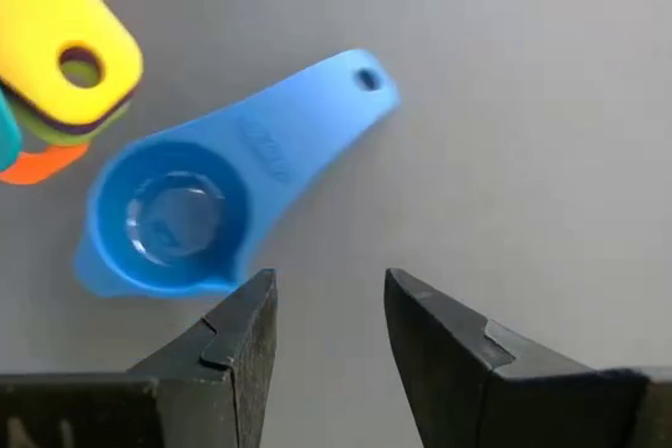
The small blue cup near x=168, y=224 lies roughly 0.082 meters from the fingertips.
